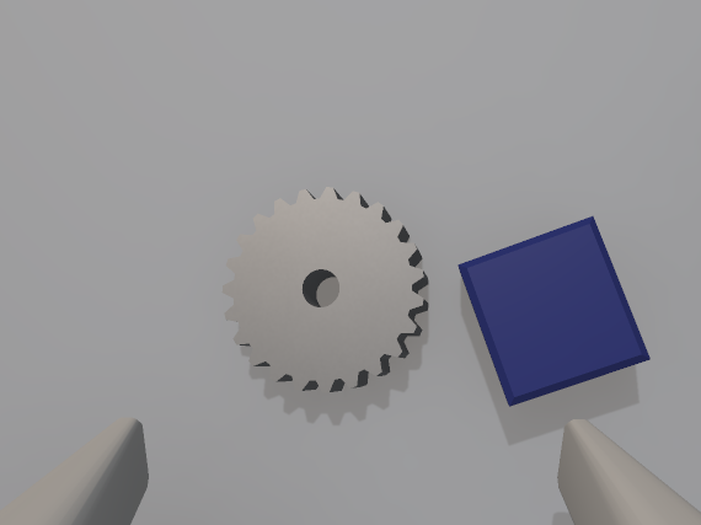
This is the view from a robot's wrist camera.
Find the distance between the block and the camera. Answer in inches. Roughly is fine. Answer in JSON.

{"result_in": 5}

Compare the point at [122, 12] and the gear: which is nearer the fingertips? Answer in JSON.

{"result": "gear"}

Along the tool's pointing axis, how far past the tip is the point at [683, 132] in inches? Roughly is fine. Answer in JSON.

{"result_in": 2}

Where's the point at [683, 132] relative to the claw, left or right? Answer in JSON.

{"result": "right"}

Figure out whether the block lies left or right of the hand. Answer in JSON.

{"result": "right"}

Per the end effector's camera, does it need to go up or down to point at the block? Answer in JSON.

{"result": "up"}

